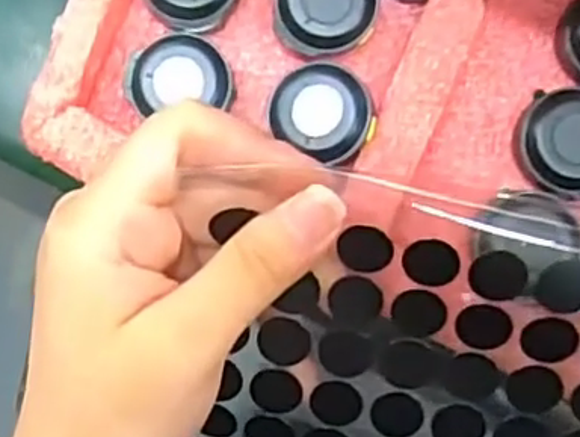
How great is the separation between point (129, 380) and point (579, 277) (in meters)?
0.108

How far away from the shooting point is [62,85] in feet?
0.812

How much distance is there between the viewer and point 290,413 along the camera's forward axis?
234 millimetres

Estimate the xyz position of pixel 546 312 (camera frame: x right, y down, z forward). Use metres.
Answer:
(0.062, 0.023, 0.214)

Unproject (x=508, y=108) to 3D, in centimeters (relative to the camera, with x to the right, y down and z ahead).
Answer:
(6.3, -3.2, 25.6)

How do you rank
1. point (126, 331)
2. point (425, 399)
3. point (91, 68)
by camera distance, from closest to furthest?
1. point (126, 331)
2. point (425, 399)
3. point (91, 68)

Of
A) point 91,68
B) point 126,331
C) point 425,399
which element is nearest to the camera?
point 126,331

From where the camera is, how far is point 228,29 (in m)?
0.260

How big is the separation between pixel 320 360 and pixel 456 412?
0.123 ft

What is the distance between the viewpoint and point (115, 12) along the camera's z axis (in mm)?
255

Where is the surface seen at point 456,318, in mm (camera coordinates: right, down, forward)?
(41, 25, 219)

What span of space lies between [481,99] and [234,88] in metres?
0.072

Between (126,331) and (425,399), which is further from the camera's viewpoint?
(425,399)

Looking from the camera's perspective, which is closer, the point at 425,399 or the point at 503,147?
the point at 425,399

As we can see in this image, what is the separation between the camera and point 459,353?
8.74 inches

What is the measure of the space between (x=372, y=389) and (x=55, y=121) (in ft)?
0.378

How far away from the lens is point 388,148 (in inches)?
9.71

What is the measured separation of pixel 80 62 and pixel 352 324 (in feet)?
0.351

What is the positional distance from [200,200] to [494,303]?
0.076 metres

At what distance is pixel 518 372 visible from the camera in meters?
0.222

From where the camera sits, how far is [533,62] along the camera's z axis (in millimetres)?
257

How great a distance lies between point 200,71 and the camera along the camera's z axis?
0.813 ft

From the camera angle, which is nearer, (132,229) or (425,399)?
(132,229)
